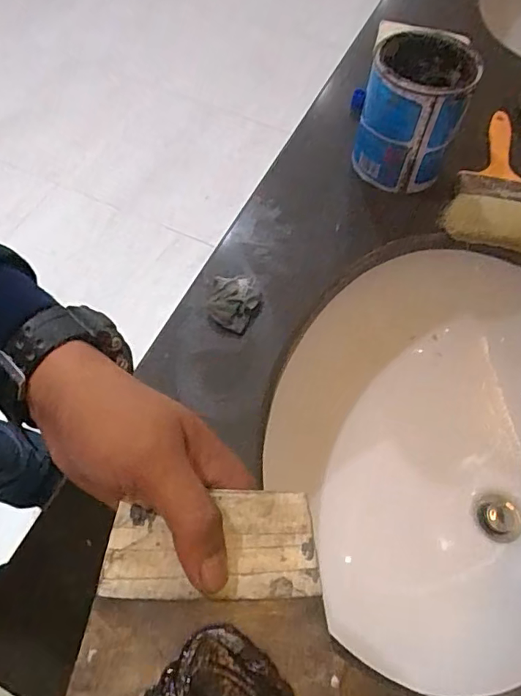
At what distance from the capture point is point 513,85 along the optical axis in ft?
2.166

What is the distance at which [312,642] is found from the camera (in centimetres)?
20.8

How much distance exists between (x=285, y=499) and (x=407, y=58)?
1.738ft

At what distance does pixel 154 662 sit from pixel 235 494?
0.072 meters

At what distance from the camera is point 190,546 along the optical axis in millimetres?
201

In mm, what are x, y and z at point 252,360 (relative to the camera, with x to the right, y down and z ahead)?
(-7, 12, 481)

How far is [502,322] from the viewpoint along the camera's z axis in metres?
0.597

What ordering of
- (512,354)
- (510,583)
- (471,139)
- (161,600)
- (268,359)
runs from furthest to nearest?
(471,139)
(512,354)
(510,583)
(268,359)
(161,600)

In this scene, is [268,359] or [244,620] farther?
[268,359]

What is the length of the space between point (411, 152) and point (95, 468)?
482 mm

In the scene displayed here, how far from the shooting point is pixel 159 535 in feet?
0.708

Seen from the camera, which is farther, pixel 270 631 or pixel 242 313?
pixel 242 313

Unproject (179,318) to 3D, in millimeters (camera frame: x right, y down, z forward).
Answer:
(-81, -30, 499)

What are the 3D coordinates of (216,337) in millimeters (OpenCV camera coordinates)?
(-43, -10, 484)

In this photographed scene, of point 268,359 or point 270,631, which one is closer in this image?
point 270,631

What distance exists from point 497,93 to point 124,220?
133.9 centimetres

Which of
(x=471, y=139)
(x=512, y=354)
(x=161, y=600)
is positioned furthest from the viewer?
(x=471, y=139)

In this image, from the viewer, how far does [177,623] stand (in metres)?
0.205

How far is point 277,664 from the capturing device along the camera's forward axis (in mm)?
203

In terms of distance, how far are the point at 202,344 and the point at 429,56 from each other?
40.1 centimetres

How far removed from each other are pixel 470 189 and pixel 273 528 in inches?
19.29

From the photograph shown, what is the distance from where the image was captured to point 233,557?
8.54 inches

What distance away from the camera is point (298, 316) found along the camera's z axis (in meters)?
0.497
